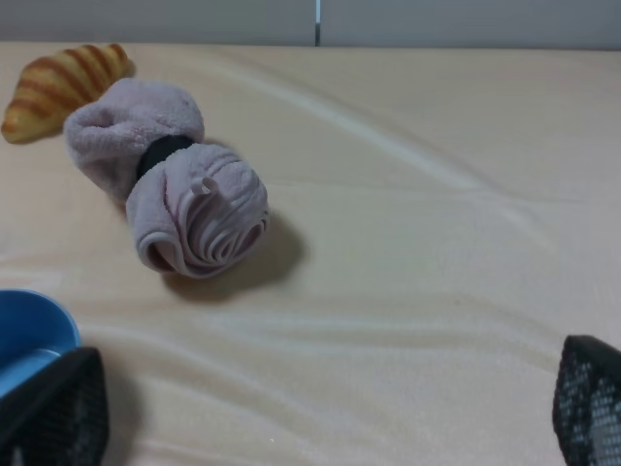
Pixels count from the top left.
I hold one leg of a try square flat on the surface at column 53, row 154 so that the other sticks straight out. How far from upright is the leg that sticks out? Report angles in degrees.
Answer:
0
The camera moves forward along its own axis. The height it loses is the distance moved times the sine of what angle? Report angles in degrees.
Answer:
50
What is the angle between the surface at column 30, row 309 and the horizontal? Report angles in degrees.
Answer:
79
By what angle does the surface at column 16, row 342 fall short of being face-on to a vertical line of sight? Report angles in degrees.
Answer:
73
